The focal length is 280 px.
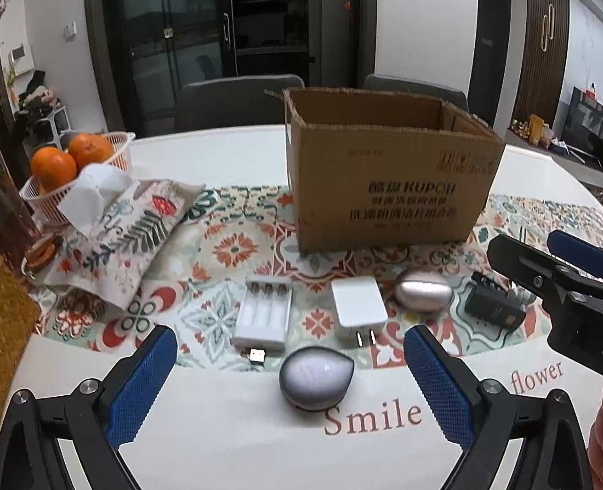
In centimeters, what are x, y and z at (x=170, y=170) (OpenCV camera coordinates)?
(-24.7, -14.2, 48.4)

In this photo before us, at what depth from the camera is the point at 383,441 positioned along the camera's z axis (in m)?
0.172

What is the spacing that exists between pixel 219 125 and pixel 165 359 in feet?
2.327

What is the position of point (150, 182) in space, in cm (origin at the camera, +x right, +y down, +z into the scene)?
(-19.8, -8.4, 32.9)

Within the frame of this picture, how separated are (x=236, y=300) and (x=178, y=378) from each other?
0.097m

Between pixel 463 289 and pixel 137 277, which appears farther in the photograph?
pixel 463 289

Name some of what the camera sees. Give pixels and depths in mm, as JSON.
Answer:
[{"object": "white plug adapter", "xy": [358, 310], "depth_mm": 237}, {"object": "battery charger", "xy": [262, 320], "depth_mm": 248}]

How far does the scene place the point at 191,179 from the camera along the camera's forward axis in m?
0.455

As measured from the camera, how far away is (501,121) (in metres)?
2.155

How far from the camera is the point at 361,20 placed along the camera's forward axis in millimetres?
1069

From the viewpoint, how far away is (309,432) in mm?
180

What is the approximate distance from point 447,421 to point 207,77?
5.553 ft

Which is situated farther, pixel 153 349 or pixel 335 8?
pixel 335 8

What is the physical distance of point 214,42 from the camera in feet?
3.842

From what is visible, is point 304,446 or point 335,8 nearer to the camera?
point 304,446

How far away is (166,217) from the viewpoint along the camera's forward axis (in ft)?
1.041

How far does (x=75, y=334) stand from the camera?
22.5cm

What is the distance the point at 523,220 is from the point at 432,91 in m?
0.571
